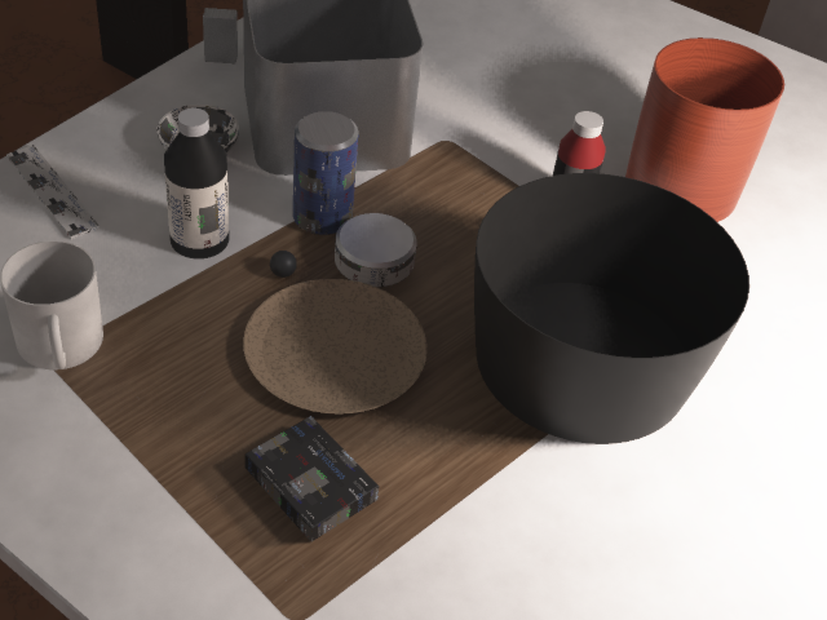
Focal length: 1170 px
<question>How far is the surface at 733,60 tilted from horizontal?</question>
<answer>90 degrees.</answer>
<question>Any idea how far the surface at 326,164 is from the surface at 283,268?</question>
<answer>5 inches.</answer>
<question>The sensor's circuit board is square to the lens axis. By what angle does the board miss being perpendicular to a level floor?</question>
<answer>45 degrees.</answer>
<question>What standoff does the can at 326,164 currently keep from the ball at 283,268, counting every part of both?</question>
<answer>2 inches.</answer>
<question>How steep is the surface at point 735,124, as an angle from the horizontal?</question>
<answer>90 degrees.</answer>
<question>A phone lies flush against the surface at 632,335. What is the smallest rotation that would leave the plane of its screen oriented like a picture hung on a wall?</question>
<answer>90 degrees.</answer>
